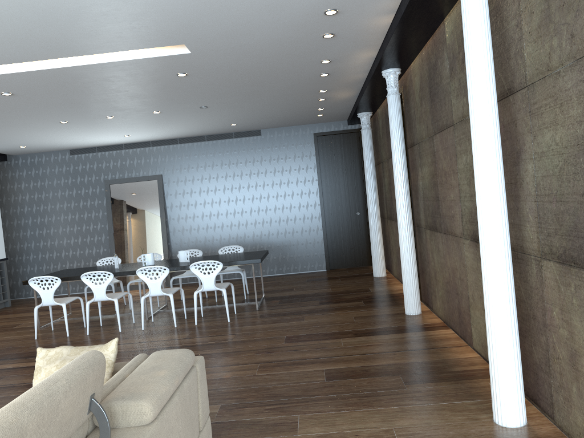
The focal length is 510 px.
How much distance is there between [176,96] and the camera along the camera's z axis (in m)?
6.65

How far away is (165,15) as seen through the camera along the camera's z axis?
3.89 m

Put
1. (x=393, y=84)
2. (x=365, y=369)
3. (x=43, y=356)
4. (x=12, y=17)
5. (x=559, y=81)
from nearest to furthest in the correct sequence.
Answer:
(x=559, y=81), (x=43, y=356), (x=12, y=17), (x=365, y=369), (x=393, y=84)

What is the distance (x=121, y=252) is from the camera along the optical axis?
10.3 m

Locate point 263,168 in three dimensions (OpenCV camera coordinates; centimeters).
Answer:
(-58, -103, 1032)

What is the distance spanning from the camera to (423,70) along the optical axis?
5334mm

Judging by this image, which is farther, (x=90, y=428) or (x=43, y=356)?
(x=43, y=356)

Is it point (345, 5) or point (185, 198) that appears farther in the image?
point (185, 198)

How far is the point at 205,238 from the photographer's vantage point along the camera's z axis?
1042cm

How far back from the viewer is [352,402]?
3.63m

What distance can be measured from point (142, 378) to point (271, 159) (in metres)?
8.12

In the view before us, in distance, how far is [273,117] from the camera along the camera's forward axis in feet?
29.6

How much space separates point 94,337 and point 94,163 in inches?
200

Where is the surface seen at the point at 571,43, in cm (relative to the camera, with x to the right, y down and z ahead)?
(134, -84, 242)

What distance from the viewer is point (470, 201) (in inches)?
165

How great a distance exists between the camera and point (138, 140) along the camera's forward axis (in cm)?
1009

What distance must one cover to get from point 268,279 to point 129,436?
309 inches

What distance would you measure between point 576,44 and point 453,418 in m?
2.28

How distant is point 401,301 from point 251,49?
380cm

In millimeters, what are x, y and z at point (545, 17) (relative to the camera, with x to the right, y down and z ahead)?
(1325, -1054, 2643)

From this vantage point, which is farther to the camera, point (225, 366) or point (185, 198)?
point (185, 198)

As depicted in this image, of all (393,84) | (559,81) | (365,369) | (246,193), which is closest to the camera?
(559,81)

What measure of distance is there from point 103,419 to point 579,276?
2.32 metres
